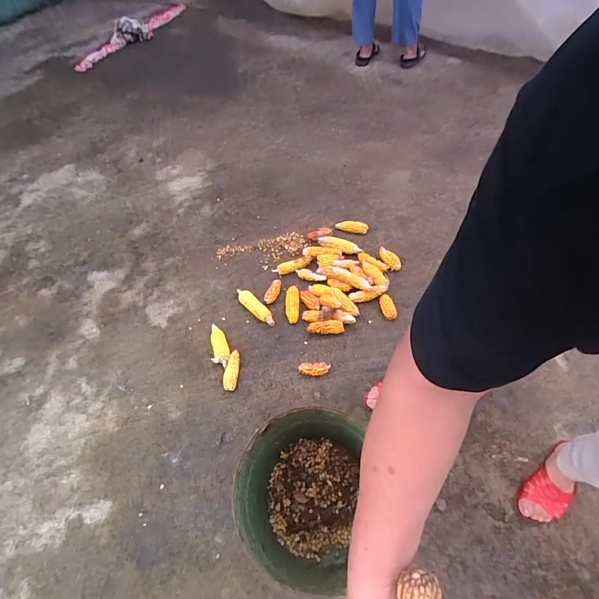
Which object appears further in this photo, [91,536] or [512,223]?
[91,536]

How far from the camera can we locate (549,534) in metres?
0.811

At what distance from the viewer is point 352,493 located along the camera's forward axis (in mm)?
836

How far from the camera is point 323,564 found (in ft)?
2.631

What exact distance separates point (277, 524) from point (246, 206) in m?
1.142

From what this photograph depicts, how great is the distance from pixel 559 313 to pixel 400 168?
55.35 inches

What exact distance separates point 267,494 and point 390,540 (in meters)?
0.642

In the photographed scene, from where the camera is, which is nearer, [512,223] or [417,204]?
[512,223]

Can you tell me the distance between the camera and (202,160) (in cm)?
162.9

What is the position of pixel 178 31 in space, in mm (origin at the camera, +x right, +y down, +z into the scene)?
(-622, -1376, 1795)

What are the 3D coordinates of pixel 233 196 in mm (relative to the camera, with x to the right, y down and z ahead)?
(-283, -445, 1504)

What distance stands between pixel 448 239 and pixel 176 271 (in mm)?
1036

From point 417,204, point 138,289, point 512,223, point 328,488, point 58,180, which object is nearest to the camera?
point 512,223

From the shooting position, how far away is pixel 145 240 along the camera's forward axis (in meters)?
1.398

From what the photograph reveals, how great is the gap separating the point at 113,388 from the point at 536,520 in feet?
3.938

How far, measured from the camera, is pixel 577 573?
2.524 ft

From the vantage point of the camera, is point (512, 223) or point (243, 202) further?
point (243, 202)

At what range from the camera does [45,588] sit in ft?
2.703

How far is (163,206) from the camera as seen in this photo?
1.487m

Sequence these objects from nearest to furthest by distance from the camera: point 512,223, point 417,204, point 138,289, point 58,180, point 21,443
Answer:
point 512,223, point 21,443, point 138,289, point 417,204, point 58,180

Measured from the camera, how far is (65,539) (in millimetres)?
880

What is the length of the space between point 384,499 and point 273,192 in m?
1.360

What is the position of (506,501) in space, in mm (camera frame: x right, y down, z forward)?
(508, 495, 857)
